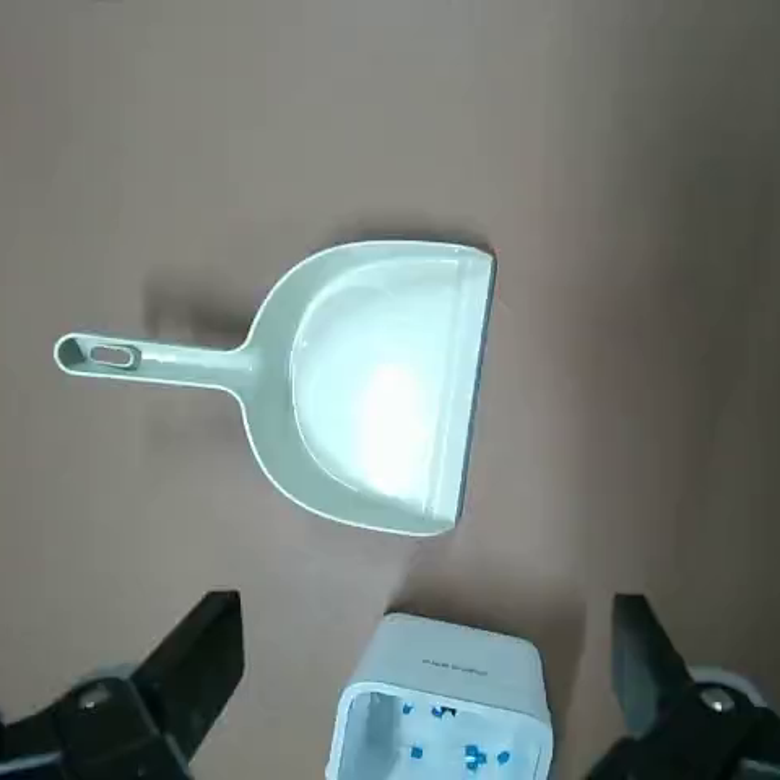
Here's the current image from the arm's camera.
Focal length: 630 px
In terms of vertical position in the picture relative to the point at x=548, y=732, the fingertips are further up.
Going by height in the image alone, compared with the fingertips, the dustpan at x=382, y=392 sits higher.
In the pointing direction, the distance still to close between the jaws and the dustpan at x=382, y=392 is 36.7 cm.
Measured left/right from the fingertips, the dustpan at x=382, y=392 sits 6.5 cm left.
